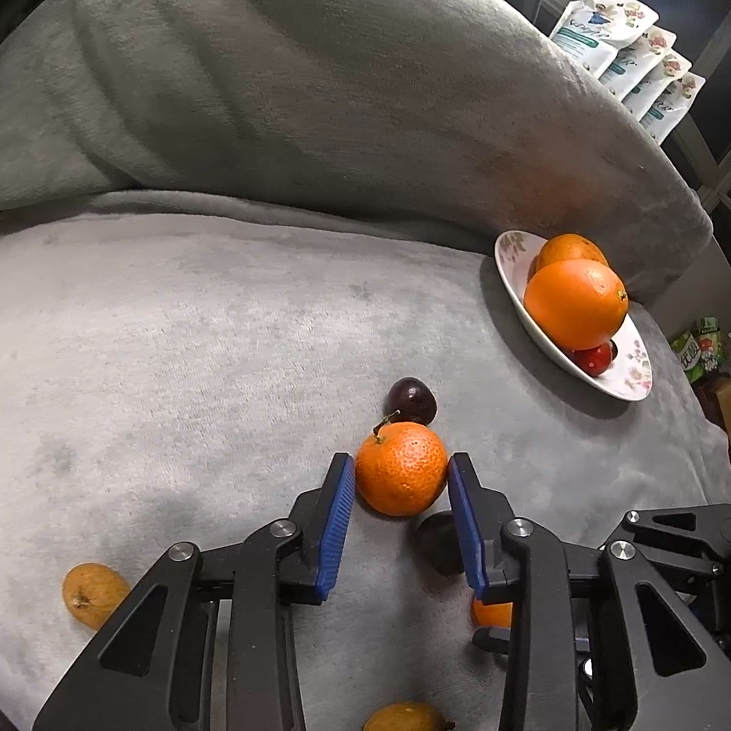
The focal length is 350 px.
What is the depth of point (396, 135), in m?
0.172
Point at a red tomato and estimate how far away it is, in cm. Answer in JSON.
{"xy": [594, 357], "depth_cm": 23.0}
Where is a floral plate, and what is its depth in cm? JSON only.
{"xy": [513, 262], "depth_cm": 26.2}
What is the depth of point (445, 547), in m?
0.118
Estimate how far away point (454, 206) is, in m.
0.233
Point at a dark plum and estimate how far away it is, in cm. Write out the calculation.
Pixel: (410, 401)
Opposite edges: (384, 399), (436, 402)
Size in the image = √((436 - 384)² + (402 - 399)²) = 52 px
Real size ≈ 2.4 cm
Depth = focal length · real size / size in the image = 350 · 2.4 / 52 = 16.2 cm
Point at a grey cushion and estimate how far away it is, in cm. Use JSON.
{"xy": [324, 96], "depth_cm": 14.0}
